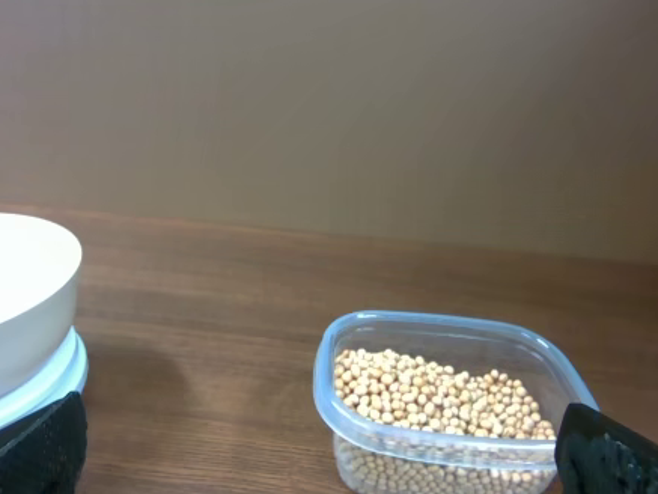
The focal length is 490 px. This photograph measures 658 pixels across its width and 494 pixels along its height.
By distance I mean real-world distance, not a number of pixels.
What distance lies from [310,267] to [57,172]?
349 millimetres

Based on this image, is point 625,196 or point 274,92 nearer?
point 274,92

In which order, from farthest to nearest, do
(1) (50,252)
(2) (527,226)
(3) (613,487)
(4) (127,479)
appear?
(2) (527,226) > (1) (50,252) > (4) (127,479) > (3) (613,487)

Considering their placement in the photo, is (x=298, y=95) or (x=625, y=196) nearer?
(x=298, y=95)

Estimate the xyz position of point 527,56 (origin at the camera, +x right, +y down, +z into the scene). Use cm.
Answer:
(22.0, -21.1, 54.0)

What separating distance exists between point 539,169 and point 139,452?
52.7 cm

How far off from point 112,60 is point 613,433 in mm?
606

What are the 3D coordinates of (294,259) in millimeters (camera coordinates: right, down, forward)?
(-40, 15, 563)

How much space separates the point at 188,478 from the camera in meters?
0.29

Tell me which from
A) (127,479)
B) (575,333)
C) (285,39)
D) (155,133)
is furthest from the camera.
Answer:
(155,133)

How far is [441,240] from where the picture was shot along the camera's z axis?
2.107 feet

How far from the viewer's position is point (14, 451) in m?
0.07

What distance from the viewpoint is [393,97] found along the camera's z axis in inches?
22.15

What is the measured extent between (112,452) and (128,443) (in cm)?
1.1

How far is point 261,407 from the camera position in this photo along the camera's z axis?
13.80 inches

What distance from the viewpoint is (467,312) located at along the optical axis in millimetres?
496

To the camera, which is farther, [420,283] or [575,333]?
[420,283]

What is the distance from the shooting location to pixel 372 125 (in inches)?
22.73

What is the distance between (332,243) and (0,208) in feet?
1.40

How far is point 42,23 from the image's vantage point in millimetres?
534

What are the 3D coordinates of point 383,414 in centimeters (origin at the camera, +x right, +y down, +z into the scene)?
(3.0, 9.4, 27.3)

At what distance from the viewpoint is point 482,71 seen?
548 mm

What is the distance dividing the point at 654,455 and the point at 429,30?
1.754 feet
